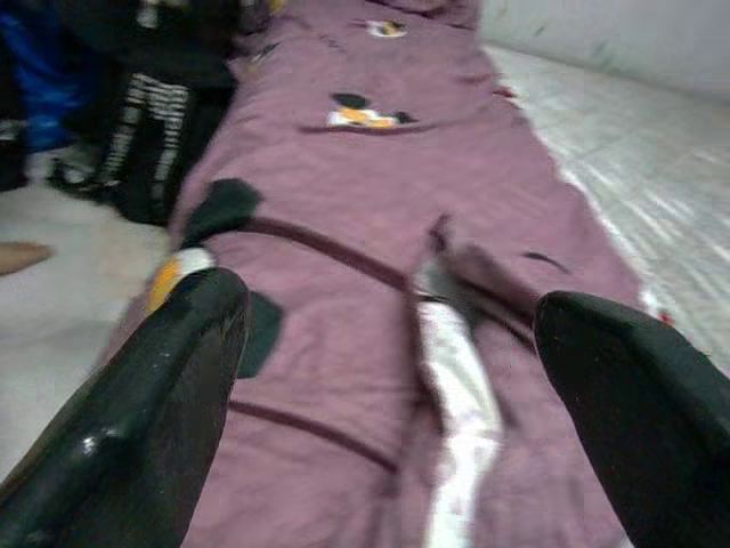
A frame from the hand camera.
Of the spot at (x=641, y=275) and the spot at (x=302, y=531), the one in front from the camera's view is the spot at (x=302, y=531).
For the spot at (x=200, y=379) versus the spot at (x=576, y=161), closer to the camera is the spot at (x=200, y=379).
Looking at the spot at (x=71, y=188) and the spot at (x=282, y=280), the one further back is the spot at (x=71, y=188).
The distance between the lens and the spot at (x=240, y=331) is 3.8 inches.
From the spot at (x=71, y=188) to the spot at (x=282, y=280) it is 37.0 inches.
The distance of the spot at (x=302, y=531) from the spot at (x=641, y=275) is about 17.9 inches.
